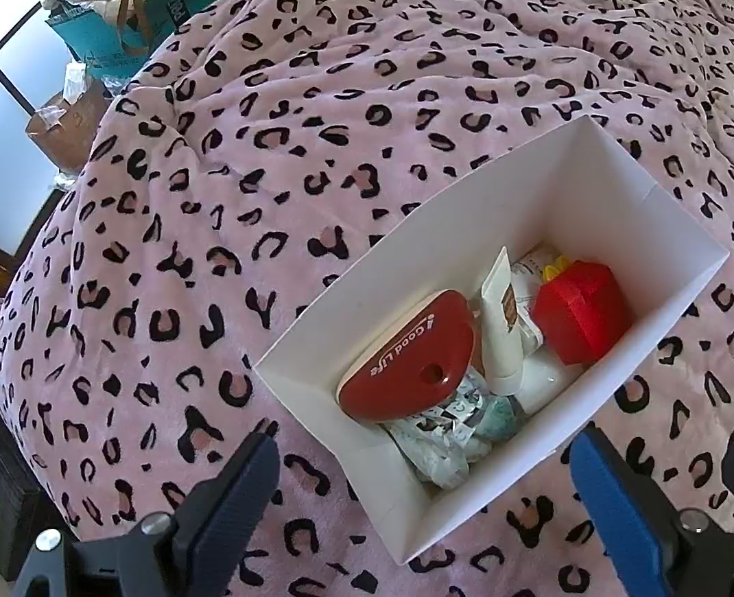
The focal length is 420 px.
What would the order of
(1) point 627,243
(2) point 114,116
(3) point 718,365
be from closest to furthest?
(1) point 627,243
(3) point 718,365
(2) point 114,116

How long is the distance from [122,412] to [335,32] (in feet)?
1.72

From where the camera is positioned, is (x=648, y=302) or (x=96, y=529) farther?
(x=96, y=529)

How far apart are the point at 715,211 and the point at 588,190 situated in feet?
0.98

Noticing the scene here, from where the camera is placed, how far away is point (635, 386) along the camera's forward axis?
30.5 centimetres

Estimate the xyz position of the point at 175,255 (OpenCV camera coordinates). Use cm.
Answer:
(-19.1, -4.4, 38.9)

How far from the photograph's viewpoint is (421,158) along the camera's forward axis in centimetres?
40.0

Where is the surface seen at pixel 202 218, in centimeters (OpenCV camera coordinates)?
(-16.5, -8.0, 39.5)

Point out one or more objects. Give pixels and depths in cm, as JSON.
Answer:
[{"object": "dark red oval case", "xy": [407, 352], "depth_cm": 22.5}, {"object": "bed", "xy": [370, 88], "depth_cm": 44.4}, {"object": "white tube", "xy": [503, 328], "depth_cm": 24.7}, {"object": "white cardboard box", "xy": [582, 177], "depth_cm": 20.5}]

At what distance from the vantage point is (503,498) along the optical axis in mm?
304

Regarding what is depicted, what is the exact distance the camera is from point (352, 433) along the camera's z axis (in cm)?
21.8

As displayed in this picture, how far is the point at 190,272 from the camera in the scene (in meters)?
0.38

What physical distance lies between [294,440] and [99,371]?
8.79 inches

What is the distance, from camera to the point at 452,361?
209 millimetres

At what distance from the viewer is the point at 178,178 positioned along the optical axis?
0.41 metres

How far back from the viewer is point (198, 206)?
0.40 m

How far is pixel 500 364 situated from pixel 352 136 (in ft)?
0.92

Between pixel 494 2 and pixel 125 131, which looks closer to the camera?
pixel 125 131
